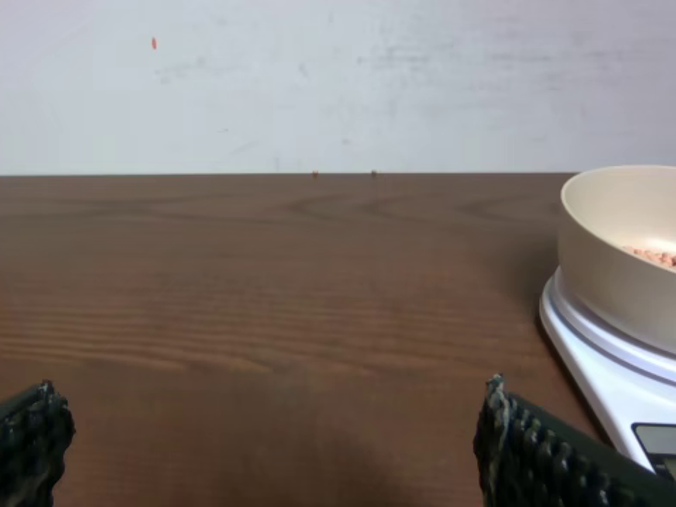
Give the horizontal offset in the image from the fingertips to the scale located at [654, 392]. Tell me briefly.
22.0 centimeters right, more or less.

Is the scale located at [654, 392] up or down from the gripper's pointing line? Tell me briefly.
It's down.

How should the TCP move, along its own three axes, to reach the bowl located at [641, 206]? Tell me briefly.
Shift 27.6 centimeters right, 4.7 centimeters down and 25.4 centimeters forward.

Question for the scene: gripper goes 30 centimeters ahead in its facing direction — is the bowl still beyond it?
no

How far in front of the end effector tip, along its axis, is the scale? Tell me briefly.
The scale: 13.1 centimeters.

